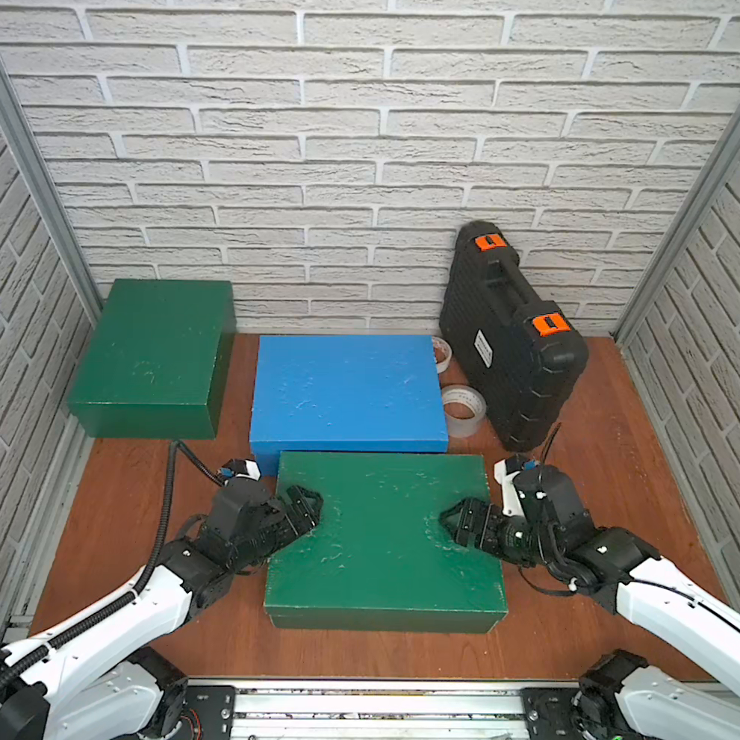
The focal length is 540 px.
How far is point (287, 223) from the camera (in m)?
1.062
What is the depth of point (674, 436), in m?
1.089
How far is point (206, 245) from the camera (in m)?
1.105
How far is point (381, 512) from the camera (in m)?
0.833
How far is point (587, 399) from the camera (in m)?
1.124
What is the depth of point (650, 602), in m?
0.533
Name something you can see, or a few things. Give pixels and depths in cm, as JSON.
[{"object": "black tool case orange latches", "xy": [486, 296], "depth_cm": 98.4}]
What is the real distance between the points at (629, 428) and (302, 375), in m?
0.660
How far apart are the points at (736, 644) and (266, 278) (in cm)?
96.8
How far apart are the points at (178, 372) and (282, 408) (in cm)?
21.7
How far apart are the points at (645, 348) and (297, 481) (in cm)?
85.5
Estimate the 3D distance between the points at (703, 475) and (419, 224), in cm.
71.2
